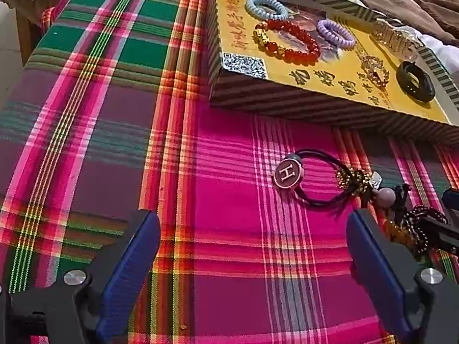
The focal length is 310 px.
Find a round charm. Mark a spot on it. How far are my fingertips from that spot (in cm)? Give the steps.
Where the fingertips would meet: at (254, 211), depth ≈ 13.1 cm
Round charm: at (288, 174), depth ≈ 19.7 cm
Forward = object depth - fingertip depth = 19.7 - 13.1 = 6.6 cm
Right of the fingertips ≈ 2.1 cm
Down from the fingertips ≈ -0.6 cm
Total distance = √(forward² + right² + down²) = √(6.6² + 2.1² + (-0.6)²) = 7.0 cm
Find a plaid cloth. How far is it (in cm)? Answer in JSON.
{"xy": [254, 330], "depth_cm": 13.4}
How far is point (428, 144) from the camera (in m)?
0.304
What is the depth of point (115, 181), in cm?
16.1
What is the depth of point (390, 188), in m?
0.238
